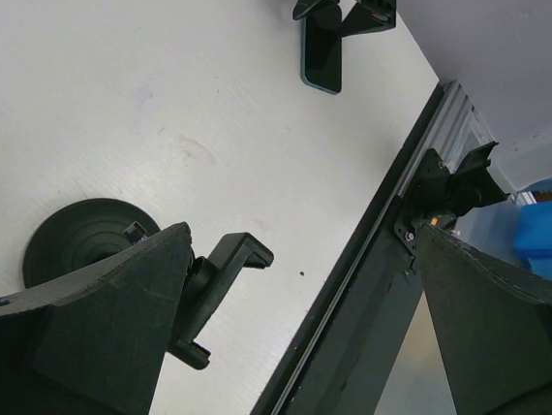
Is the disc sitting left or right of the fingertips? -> left
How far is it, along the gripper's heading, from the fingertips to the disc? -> 3.6 inches
